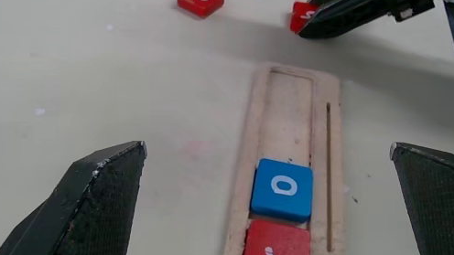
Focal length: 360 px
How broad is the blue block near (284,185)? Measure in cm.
It measures about 2.9 centimetres.

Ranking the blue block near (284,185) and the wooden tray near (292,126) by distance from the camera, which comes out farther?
That would be the wooden tray.

